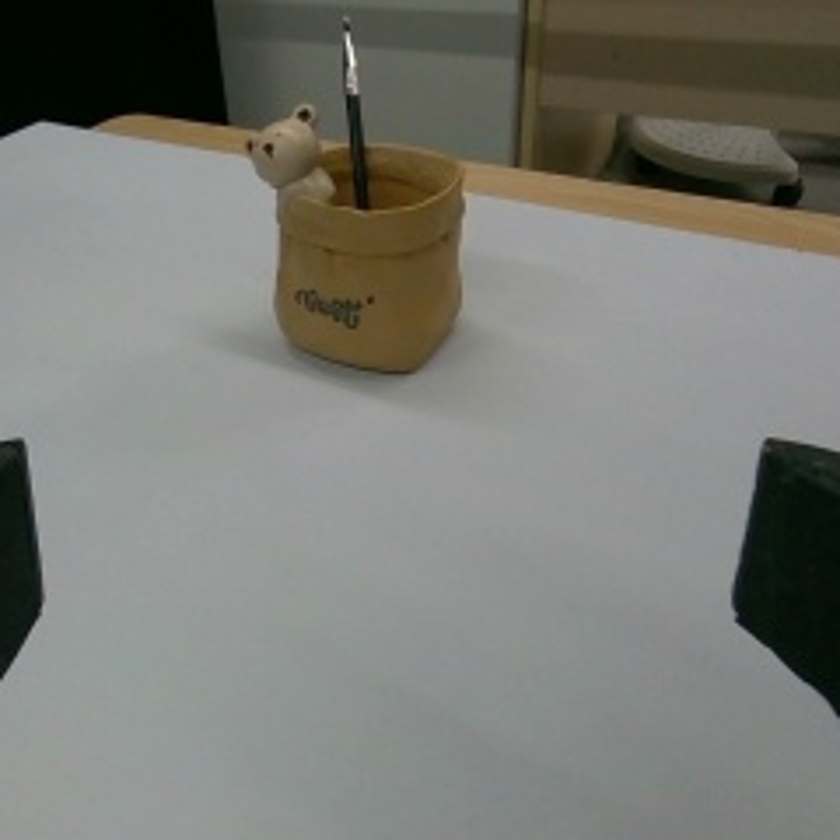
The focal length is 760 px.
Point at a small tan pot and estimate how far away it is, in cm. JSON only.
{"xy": [365, 299], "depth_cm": 30.8}
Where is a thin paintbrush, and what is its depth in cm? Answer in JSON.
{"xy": [351, 64], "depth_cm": 34.1}
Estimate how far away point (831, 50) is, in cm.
119.7
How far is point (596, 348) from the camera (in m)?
0.334
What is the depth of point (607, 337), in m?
0.339
